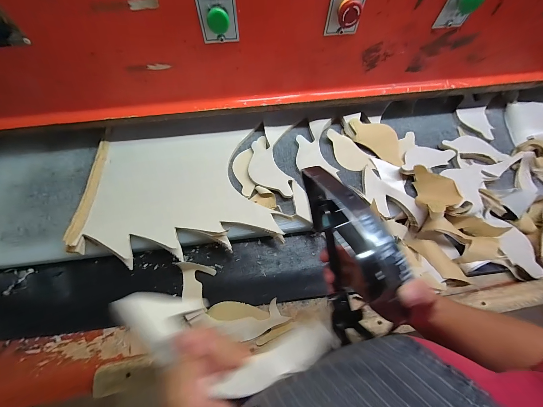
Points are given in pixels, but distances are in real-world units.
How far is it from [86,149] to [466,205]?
2.837 feet

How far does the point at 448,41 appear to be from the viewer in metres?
0.454

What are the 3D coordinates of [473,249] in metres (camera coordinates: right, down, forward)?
(0.404, 0.091, 0.456)

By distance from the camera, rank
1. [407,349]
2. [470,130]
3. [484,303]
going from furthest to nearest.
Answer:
[470,130], [484,303], [407,349]

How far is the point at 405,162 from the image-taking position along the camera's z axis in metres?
0.547

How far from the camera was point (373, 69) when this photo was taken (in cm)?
49.7

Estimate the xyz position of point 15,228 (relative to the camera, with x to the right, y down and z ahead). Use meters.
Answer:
(-0.529, 0.051, 0.470)

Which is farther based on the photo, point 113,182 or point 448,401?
point 113,182

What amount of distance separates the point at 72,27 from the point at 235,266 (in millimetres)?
491

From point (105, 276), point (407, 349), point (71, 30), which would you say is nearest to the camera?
point (407, 349)

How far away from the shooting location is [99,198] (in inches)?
18.91

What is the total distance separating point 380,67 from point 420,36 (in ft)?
0.255

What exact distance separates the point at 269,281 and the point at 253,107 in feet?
1.256

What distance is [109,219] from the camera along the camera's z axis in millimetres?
465

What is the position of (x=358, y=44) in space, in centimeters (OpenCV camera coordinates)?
(16.6, -30.5, 43.6)

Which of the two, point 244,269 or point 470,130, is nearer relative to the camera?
point 244,269

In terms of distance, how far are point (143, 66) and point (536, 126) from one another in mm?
925

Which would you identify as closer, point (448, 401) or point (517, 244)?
point (448, 401)

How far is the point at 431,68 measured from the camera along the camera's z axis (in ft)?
1.670

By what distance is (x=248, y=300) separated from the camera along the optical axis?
44.8 cm

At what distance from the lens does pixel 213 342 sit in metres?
0.250

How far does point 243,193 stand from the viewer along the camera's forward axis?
0.511 m

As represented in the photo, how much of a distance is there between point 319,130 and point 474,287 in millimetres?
468
